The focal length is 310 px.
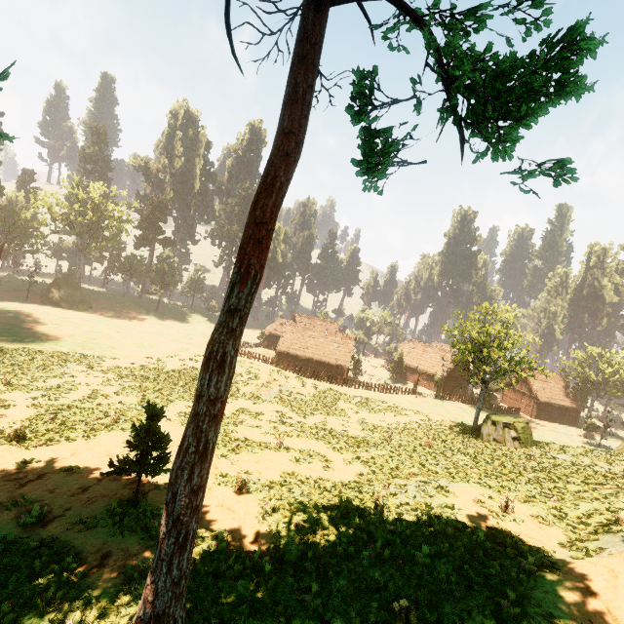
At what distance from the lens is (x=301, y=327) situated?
55.2 meters

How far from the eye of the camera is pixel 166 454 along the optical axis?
37.3ft

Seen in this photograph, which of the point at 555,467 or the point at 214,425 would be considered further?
the point at 555,467

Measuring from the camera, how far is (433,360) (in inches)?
2331

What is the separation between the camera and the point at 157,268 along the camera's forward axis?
68812 millimetres

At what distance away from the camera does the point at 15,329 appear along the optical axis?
34562 millimetres

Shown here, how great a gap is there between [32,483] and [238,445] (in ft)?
30.3

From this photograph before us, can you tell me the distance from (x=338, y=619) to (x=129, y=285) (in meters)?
81.2

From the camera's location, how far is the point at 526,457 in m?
21.5

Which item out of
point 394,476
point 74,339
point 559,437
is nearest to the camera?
point 394,476

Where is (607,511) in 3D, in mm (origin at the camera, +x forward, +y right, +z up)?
(12531, 11885, -8008)

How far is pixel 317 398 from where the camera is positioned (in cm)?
3441

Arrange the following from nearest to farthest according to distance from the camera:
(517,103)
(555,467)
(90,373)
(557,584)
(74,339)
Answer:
(517,103), (557,584), (555,467), (90,373), (74,339)

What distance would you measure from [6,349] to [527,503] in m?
39.7

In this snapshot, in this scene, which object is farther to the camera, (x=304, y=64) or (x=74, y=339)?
(x=74, y=339)

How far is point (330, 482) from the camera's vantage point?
50.3 feet

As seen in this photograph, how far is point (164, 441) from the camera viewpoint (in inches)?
444

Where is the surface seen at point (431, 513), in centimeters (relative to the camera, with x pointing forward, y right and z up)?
(1228, 470, -793)

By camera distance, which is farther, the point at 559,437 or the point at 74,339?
the point at 559,437

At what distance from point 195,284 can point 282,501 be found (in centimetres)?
7436

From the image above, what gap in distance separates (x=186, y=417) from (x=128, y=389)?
21.9 feet

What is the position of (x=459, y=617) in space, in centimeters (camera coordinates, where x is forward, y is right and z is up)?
(745, 352, -729)

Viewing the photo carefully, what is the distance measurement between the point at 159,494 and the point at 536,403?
5960 centimetres
